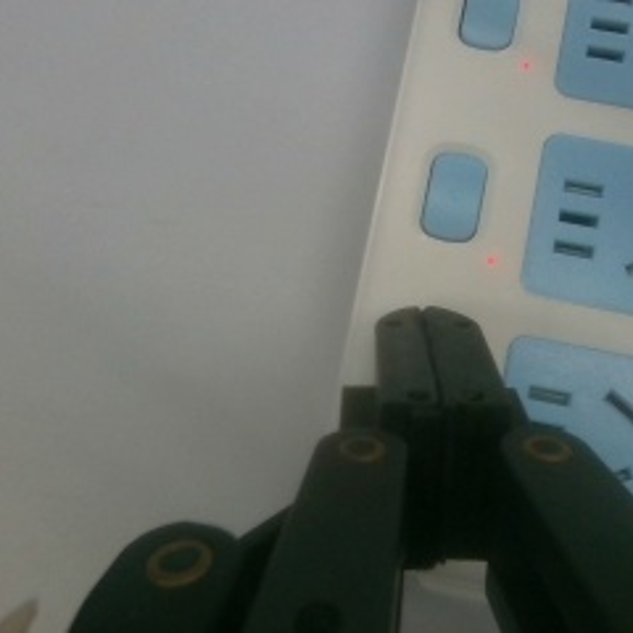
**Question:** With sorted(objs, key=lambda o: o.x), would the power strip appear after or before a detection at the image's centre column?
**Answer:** After

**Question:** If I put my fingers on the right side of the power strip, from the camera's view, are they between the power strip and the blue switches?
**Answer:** No

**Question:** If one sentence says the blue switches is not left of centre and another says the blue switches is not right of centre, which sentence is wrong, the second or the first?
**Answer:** The second

